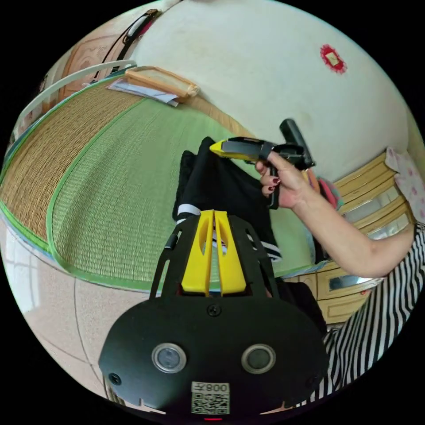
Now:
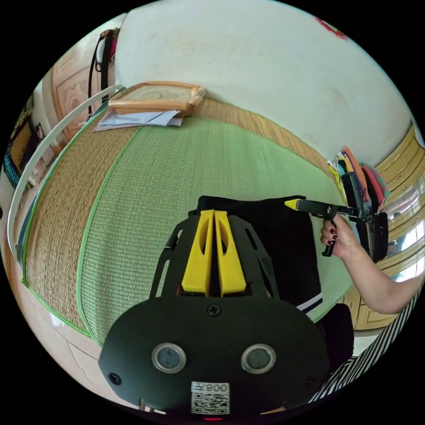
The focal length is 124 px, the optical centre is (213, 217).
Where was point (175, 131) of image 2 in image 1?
[170, 110]
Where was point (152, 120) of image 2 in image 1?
[156, 96]
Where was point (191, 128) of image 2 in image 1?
[183, 111]
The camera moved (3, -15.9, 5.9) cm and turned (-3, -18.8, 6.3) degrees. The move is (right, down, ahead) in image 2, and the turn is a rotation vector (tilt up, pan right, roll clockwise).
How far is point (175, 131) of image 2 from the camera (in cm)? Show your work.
In image 1: (170, 110)
Lens distortion: too large to triangulate
Estimated depth ≈ 33.1 cm
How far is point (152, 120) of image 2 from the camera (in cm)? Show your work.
In image 1: (156, 96)
Lens distortion: too large to triangulate
Estimated depth ≈ 29.8 cm
